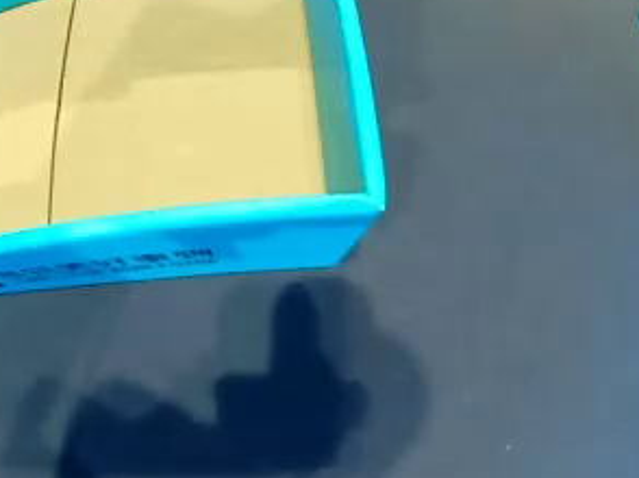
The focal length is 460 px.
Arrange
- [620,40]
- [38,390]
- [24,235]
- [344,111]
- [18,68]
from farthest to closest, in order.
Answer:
[620,40] → [18,68] → [38,390] → [344,111] → [24,235]

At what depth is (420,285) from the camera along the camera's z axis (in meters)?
0.327

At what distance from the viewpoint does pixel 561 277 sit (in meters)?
0.339

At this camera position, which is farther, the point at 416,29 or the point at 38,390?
the point at 416,29

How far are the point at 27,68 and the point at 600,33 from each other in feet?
1.873

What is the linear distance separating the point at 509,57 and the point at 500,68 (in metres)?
0.019

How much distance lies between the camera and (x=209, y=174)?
329 mm

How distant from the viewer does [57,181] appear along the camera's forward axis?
12.55 inches

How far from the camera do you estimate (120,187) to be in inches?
12.66

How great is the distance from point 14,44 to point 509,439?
0.554m

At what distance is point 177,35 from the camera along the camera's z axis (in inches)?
13.79

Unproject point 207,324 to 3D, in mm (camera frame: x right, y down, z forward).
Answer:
(-78, 59, 310)

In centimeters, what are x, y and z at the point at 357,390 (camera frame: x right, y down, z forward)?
(2.8, 10.5, 30.9)

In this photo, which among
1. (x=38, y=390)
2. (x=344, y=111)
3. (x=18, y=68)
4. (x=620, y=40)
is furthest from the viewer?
(x=620, y=40)

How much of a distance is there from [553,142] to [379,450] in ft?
0.970

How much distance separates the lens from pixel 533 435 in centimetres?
31.2

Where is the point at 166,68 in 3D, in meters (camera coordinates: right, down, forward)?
(-0.119, -0.144, 0.343)

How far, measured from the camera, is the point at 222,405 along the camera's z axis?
0.300 meters

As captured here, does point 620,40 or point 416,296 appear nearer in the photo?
point 416,296

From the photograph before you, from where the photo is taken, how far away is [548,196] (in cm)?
35.2

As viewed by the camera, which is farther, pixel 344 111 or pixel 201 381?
pixel 201 381

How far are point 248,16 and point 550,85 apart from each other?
274mm

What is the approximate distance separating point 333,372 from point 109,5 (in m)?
0.373
